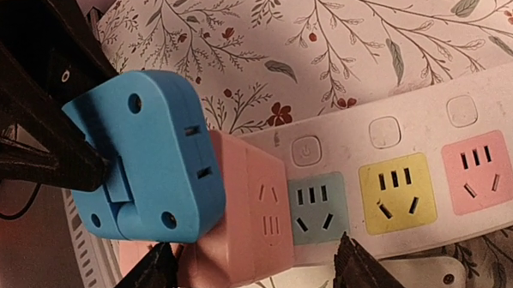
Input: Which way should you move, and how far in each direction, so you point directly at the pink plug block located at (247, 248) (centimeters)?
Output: left 0.3 centimeters and up 0.1 centimeters
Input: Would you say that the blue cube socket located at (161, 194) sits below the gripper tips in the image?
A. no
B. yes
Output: A. no
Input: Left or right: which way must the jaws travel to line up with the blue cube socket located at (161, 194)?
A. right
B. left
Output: B. left
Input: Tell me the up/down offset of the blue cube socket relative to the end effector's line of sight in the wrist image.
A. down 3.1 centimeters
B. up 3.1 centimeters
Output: B. up 3.1 centimeters
